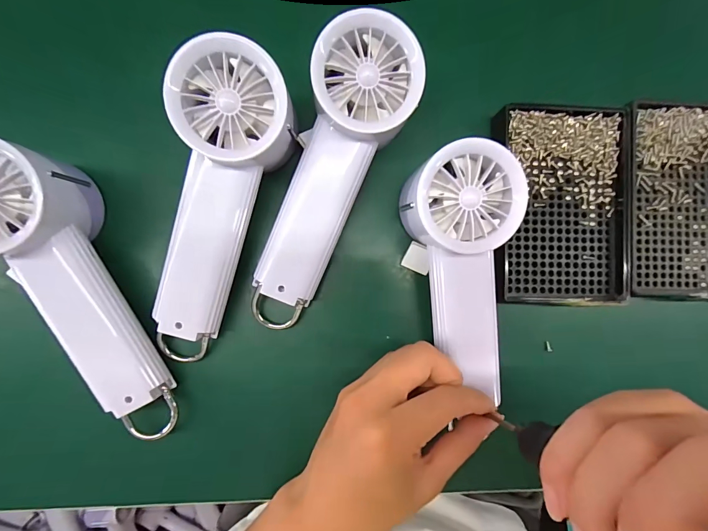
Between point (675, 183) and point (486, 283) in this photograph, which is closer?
point (486, 283)

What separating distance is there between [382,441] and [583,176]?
22.8cm

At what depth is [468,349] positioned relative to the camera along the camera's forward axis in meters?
0.22

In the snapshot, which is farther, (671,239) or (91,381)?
(671,239)

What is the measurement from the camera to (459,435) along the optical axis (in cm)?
21.0

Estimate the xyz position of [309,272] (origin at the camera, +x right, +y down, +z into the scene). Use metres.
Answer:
(-0.028, 0.005, 0.227)

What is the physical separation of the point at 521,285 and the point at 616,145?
12.1 centimetres

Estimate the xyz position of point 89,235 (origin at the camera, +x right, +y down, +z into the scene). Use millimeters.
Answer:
(-170, -18, 233)

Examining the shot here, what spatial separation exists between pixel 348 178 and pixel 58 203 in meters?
0.16

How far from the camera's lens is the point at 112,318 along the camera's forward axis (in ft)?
0.72

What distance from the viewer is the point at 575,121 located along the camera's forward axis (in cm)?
25.1

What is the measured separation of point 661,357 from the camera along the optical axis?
275mm

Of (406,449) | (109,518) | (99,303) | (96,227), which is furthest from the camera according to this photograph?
(109,518)

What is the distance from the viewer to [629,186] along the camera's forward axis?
24.3 cm

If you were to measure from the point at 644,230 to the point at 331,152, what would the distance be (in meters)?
0.23

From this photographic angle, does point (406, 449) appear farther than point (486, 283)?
No

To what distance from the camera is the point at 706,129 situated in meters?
0.25

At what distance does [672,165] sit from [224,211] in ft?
1.04

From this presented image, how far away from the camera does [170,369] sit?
0.786ft

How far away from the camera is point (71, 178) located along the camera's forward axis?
0.22 metres

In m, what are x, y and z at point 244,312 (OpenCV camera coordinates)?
(-0.079, 0.035, 0.257)

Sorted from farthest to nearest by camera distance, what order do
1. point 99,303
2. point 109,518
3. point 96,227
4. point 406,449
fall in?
point 109,518 → point 96,227 → point 99,303 → point 406,449

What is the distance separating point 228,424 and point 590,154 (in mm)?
329
